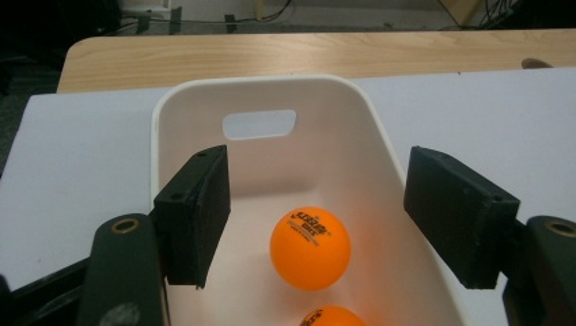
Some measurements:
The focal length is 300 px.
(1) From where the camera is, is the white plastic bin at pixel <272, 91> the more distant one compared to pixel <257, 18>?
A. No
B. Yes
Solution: A. No
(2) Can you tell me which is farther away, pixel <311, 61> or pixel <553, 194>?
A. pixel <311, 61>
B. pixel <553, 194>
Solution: A. pixel <311, 61>
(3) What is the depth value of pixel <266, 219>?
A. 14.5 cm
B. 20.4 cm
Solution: B. 20.4 cm
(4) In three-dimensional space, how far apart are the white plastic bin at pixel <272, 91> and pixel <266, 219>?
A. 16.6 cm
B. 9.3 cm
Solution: B. 9.3 cm
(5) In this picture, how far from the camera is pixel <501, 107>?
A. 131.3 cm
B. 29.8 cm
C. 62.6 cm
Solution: B. 29.8 cm
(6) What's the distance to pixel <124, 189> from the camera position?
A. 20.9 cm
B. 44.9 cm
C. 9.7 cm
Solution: A. 20.9 cm
